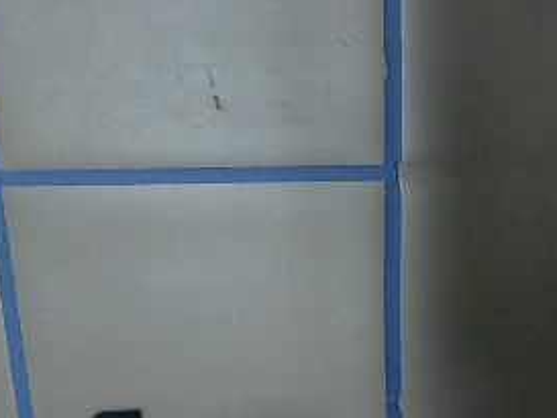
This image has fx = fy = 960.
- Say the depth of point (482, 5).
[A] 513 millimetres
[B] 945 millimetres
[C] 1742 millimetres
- A
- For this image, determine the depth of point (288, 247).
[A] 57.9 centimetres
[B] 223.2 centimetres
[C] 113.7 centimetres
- A
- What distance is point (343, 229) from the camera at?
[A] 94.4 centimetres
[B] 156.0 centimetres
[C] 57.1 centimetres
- C
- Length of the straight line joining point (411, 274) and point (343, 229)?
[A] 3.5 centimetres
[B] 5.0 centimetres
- B
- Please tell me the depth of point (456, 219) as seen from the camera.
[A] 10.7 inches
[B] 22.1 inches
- B
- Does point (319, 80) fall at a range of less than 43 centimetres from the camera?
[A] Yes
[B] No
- B
